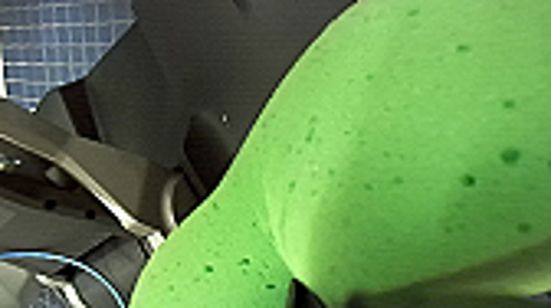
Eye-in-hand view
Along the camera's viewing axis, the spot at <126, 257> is 272 millimeters out.
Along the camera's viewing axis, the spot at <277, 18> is 293 millimeters out.
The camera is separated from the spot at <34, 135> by 231 millimeters.
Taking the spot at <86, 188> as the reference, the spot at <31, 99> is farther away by 585 millimeters.
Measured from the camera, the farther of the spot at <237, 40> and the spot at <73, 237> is the spot at <237, 40>.
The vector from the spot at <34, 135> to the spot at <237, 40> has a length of 208 millimeters.
